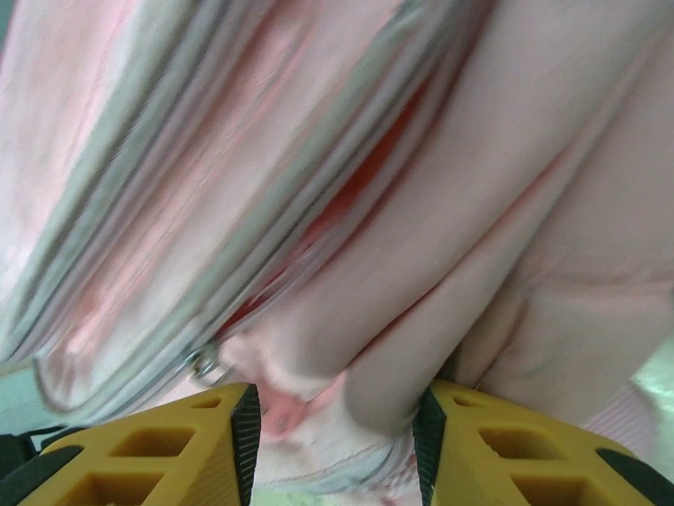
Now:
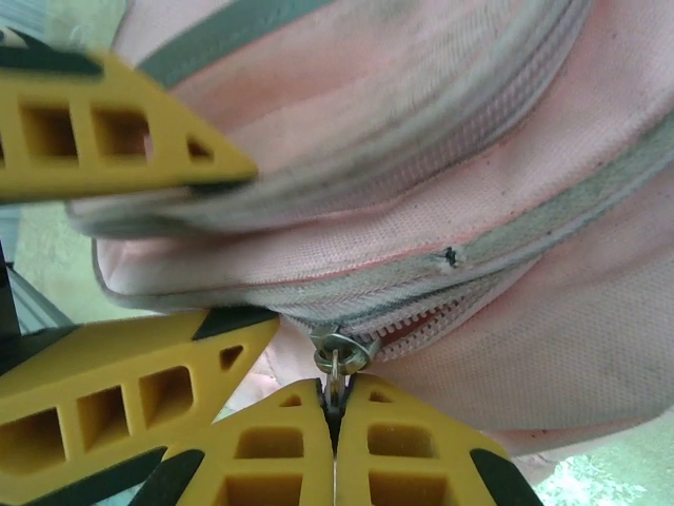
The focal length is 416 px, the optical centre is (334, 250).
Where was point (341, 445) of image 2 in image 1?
on the gripper
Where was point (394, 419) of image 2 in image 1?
moved
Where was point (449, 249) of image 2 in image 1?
moved
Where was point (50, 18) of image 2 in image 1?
out of view
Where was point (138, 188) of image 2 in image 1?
moved
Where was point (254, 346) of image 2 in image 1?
moved
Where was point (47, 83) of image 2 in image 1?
out of view
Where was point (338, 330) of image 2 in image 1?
moved
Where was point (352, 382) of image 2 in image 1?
on the gripper
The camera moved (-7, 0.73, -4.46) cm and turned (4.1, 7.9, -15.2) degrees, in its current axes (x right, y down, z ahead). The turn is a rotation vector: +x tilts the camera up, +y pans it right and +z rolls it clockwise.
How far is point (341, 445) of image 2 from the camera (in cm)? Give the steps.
In image 1: it moves with the camera, so can't triangulate
Estimated depth: about 6.4 cm
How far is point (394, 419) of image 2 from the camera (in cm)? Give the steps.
In image 1: it moved, so can't triangulate
Estimated depth: about 7.2 cm
